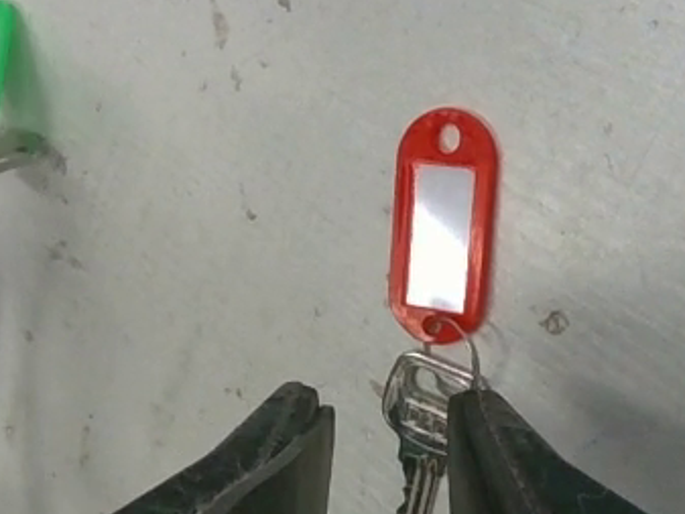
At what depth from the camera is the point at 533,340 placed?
0.176 m

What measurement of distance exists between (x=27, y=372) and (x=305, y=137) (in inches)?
5.26

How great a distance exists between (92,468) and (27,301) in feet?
0.179

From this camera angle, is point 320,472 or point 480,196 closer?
point 320,472

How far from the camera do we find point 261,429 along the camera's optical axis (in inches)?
4.55

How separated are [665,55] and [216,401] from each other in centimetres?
14.0

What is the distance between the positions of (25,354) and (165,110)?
0.100 meters

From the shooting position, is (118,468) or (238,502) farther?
(118,468)

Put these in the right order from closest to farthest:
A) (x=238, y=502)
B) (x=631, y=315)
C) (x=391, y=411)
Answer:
(x=238, y=502) < (x=631, y=315) < (x=391, y=411)

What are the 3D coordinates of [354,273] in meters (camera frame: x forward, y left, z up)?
(0.201, -0.003, -0.004)

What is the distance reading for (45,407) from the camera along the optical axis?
277mm

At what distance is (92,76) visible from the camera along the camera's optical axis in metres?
0.246

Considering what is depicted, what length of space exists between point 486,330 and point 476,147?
0.038 meters

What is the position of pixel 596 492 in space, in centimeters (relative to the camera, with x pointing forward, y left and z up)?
(9.1, -2.7, -2.5)

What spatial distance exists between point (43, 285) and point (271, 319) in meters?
0.089

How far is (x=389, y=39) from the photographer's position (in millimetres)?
188

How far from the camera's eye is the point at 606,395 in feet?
0.552

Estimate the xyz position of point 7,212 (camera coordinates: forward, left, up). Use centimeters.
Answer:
(27.7, 10.2, 1.3)

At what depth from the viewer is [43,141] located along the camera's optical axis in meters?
0.262

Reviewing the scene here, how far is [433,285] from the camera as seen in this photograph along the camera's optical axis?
0.188 metres

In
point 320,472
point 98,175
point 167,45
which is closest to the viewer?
point 320,472

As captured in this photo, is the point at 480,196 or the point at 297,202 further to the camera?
the point at 297,202

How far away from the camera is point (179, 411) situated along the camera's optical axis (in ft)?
0.792
